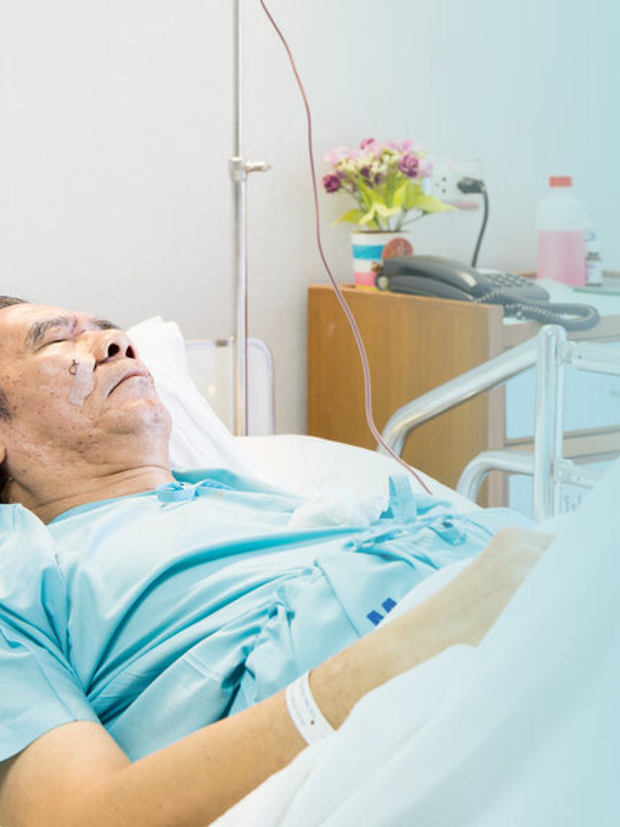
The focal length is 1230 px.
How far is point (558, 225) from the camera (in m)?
2.69
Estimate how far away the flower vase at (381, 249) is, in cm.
263.5
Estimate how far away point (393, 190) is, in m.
2.61
